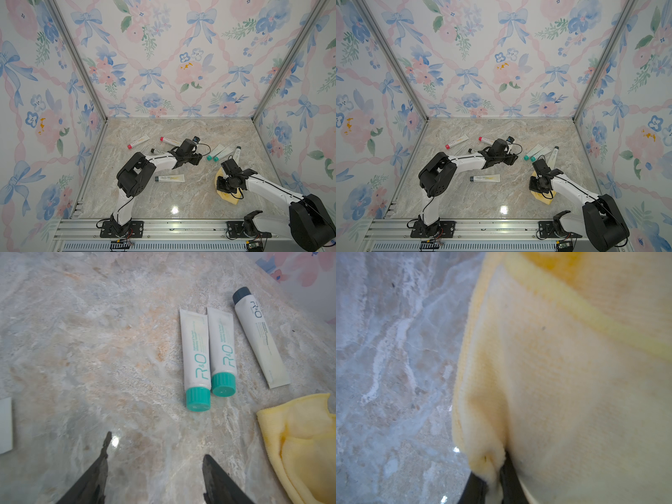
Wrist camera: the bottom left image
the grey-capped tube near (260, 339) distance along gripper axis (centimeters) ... 17
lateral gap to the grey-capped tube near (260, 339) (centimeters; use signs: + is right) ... 17
